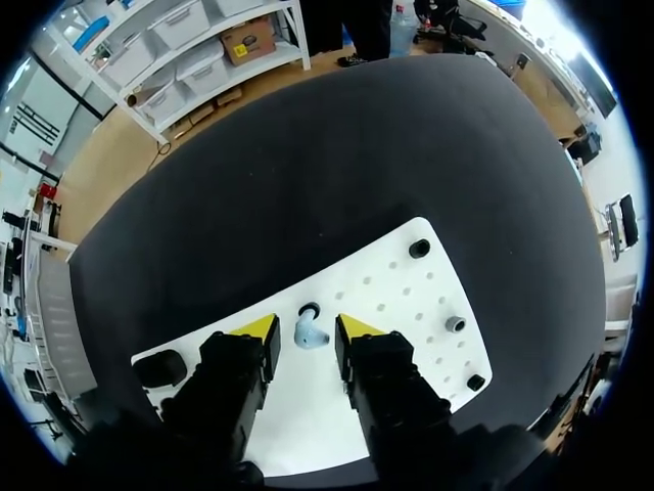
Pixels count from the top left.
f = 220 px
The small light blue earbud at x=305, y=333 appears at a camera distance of 9 centimeters.
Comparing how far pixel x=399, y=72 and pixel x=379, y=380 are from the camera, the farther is pixel x=399, y=72.
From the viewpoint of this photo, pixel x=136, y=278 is 16 centimeters away.
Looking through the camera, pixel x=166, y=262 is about 16 centimeters away.
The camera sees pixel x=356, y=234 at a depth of 14 centimeters.
